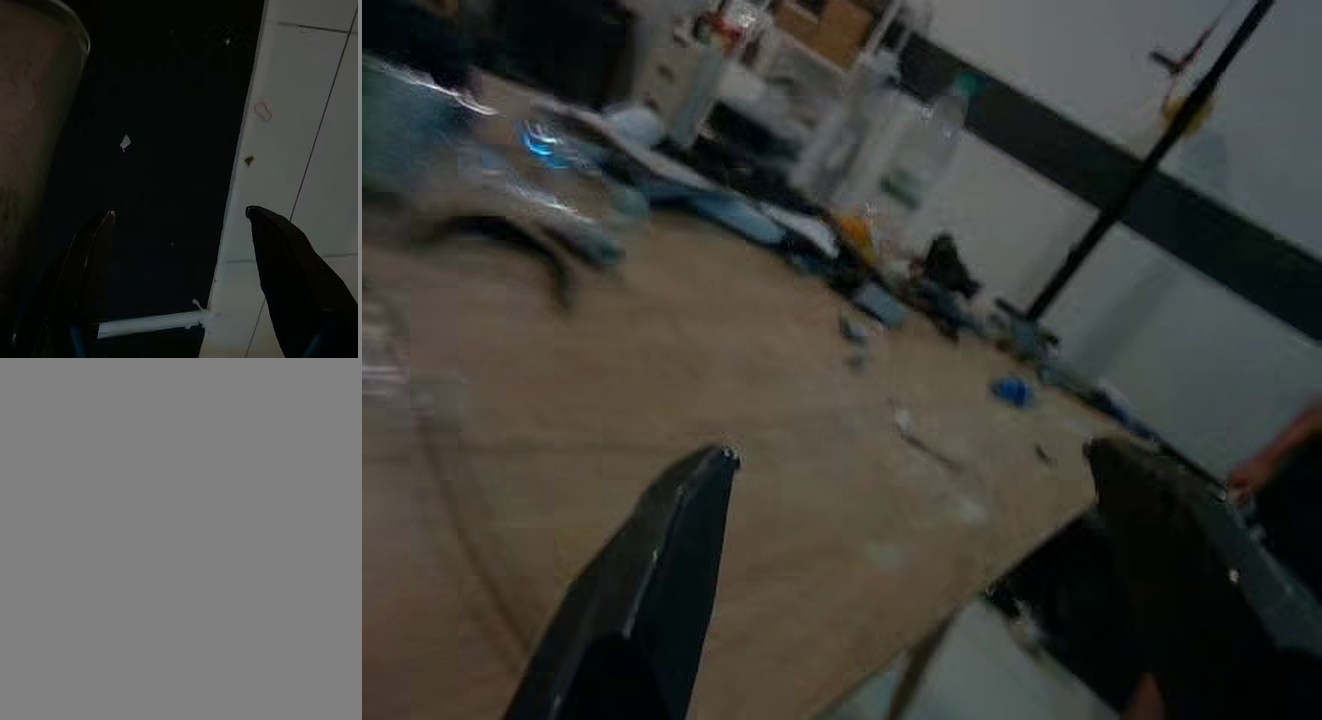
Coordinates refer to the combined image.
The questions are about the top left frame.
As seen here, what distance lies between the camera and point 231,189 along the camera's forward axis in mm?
755

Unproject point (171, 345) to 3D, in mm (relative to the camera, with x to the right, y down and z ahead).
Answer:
(-22, 501, 912)

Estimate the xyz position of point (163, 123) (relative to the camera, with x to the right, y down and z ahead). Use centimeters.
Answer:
(-3.4, -11.6, 63.2)

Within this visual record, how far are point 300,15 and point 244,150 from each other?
11.46 inches

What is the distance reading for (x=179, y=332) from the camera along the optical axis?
0.903m

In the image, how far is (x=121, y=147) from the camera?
625mm

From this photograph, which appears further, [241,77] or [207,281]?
[207,281]

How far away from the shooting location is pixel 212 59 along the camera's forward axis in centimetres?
60.4

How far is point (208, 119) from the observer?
659mm

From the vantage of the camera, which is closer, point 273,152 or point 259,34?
point 259,34

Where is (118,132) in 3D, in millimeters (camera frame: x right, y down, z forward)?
(-124, -95, 610)

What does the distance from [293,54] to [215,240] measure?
0.475 meters

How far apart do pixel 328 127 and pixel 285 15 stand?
288mm

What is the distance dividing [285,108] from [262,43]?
15.6 cm

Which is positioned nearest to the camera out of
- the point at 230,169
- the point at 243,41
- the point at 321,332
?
the point at 321,332

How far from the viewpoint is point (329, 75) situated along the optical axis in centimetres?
68.8

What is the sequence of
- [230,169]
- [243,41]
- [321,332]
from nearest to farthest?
[321,332] → [243,41] → [230,169]

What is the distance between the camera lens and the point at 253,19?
601 mm

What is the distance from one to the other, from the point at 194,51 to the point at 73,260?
0.580 metres

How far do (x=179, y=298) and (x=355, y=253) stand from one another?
0.549 metres

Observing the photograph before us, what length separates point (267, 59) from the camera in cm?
63.4

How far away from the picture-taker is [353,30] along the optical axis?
661 millimetres

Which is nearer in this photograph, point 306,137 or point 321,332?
point 321,332
